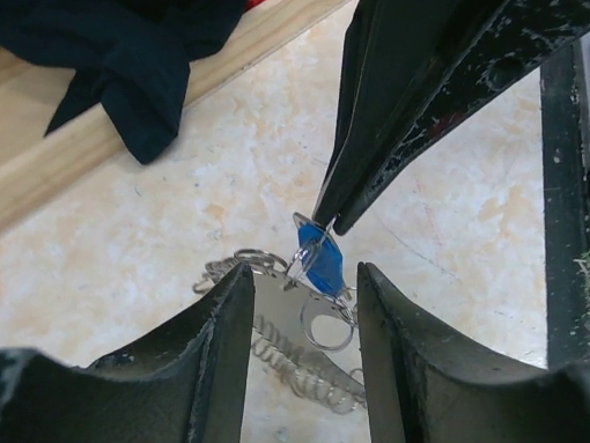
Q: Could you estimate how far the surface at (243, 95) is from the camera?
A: 0.491 meters
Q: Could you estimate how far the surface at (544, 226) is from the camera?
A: 0.358 meters
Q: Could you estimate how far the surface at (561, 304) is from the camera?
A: 0.337 meters
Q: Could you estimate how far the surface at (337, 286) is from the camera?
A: 0.187 meters
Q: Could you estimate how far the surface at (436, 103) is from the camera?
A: 0.121 meters
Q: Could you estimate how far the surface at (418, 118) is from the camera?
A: 0.125 meters
